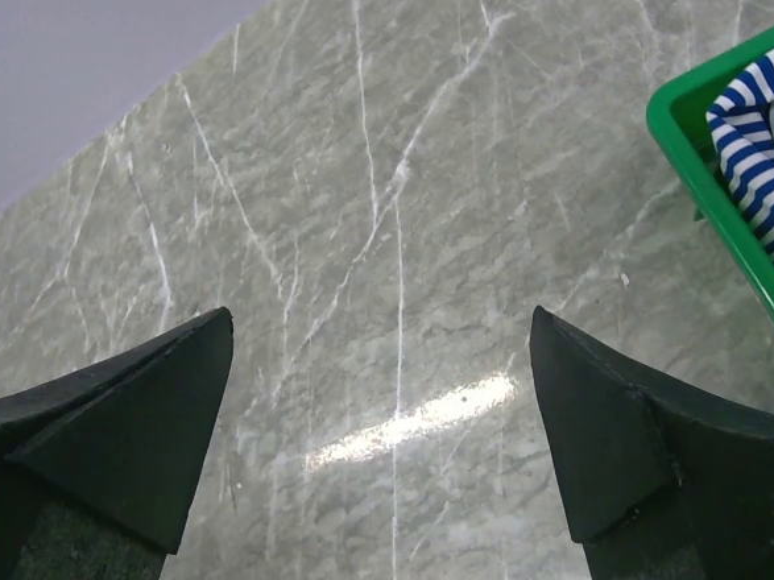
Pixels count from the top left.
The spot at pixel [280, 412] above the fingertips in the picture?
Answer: No.
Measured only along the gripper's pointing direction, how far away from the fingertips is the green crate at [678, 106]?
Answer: Looks like 16.2 cm.
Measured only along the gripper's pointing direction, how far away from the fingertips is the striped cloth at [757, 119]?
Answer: Looks like 13.1 cm.
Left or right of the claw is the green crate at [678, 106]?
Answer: Pretty sure it's right.
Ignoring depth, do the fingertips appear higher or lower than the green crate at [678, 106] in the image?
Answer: In the image, the fingertips appear lower than the green crate at [678, 106].
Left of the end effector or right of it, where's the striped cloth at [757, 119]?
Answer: From what I can see, right.
